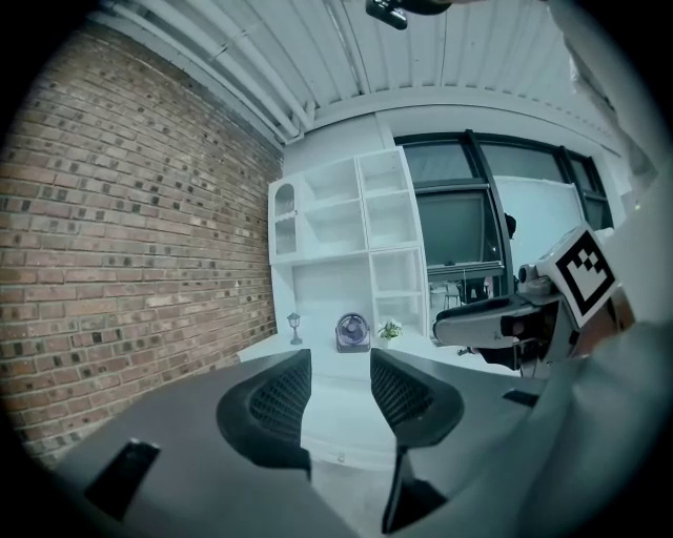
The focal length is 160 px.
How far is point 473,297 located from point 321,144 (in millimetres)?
2156

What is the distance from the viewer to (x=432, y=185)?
126.9cm

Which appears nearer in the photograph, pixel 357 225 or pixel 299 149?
pixel 357 225

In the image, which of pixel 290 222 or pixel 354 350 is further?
pixel 290 222

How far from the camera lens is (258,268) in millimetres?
1148

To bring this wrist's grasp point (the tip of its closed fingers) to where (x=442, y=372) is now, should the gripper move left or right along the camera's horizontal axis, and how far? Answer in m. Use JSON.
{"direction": "right", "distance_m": 0.040}

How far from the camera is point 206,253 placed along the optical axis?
75.9cm

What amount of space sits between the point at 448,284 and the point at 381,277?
777 millimetres

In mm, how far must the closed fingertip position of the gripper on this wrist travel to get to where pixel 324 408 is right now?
638

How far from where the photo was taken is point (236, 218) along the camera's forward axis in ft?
3.182

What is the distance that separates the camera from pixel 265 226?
1256mm

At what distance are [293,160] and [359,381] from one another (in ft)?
6.365

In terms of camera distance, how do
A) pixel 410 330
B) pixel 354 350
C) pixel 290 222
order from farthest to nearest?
pixel 290 222
pixel 410 330
pixel 354 350

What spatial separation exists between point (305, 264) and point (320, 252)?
0.153 metres

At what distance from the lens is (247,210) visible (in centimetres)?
107.3

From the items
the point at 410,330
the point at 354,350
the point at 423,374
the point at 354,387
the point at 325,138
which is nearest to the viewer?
the point at 423,374

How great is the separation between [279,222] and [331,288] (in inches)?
25.56

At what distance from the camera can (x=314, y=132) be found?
4.597 ft

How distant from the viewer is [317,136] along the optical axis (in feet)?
4.564

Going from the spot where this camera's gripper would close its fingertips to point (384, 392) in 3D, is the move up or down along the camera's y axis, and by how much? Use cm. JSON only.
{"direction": "down", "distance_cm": 2.7}

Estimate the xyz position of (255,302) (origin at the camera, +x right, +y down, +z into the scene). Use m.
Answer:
(-0.610, 0.240, 1.081)

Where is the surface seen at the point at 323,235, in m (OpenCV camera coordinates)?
(-0.116, -0.267, 1.237)

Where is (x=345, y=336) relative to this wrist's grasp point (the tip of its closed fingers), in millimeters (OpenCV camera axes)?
(28, 273, 626)

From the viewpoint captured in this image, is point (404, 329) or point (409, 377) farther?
point (404, 329)

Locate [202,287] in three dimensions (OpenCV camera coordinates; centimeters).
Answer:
(-74.7, 9.8, 72.0)

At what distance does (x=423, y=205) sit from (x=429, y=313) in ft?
3.727

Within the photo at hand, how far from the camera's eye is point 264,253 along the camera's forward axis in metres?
1.227
